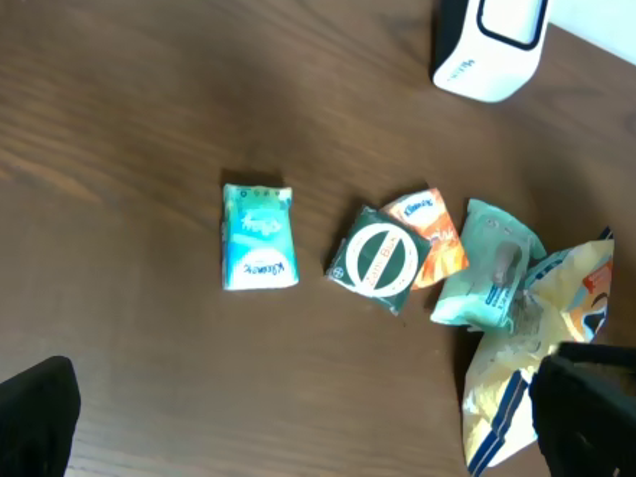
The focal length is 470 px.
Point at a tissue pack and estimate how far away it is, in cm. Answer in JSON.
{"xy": [258, 237], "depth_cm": 33.1}
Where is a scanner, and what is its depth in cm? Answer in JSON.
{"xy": [492, 23], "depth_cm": 41.6}
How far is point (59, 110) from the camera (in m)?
0.336
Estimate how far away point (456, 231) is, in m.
0.433
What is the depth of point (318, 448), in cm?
34.7
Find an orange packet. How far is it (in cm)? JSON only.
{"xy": [434, 232], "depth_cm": 38.8}
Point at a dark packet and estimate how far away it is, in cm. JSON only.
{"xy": [380, 258], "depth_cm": 35.7}
